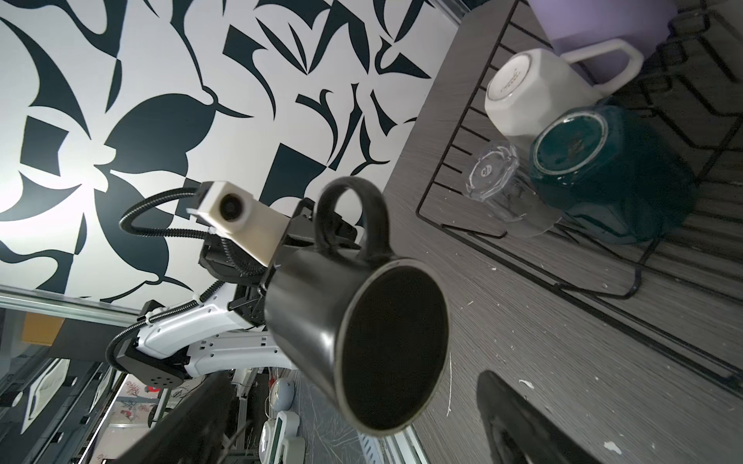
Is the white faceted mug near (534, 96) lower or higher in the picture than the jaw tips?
In the picture, the white faceted mug near (534, 96) appears higher than the jaw tips.
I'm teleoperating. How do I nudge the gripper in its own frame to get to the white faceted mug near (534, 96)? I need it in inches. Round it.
Move 6 inches right, 3 inches up and 8 inches forward.
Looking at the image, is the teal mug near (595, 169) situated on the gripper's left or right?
Easy: right.
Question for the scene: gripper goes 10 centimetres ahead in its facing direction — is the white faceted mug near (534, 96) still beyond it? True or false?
true
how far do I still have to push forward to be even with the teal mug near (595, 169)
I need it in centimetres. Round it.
11 centimetres or so.
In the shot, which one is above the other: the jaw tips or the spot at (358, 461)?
In the shot, the jaw tips are above the spot at (358, 461).
